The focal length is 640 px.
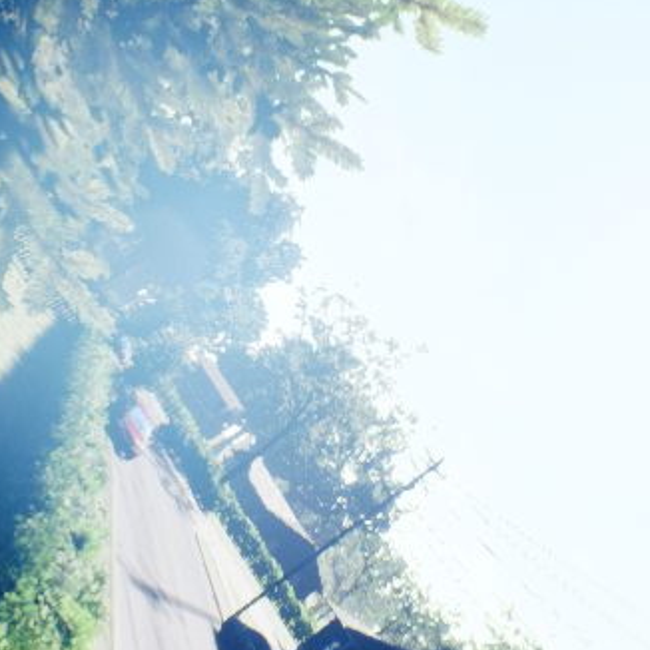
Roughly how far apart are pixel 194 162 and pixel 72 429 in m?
68.2

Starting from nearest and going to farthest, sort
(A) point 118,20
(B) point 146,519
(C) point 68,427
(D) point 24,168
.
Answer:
(A) point 118,20 → (D) point 24,168 → (C) point 68,427 → (B) point 146,519

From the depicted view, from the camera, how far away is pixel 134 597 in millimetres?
16591

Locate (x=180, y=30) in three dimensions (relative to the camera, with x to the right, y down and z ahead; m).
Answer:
(-1.42, -2.90, 5.98)

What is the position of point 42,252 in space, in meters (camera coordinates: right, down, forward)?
(-2.92, -0.78, 6.42)

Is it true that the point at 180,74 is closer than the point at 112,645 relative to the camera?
Yes

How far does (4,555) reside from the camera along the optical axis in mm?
6778

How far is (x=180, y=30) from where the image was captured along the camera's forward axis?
235 inches

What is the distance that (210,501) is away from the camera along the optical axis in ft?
165

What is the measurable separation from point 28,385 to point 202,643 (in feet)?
33.0

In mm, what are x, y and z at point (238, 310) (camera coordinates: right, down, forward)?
(-10880, -2225, 78670)

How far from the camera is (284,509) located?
7607 centimetres

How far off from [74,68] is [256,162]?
2137mm

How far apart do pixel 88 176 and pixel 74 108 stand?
1.32m

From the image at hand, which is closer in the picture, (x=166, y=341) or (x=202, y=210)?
(x=166, y=341)

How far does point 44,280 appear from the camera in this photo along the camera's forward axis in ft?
21.2

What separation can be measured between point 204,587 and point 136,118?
26072mm

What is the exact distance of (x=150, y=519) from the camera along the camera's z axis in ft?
83.1

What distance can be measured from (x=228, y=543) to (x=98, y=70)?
53.8 metres

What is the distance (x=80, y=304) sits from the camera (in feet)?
21.9

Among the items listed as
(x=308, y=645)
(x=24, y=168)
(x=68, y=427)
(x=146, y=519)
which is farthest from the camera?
(x=308, y=645)

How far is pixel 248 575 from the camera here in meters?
56.2

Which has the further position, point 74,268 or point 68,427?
point 68,427
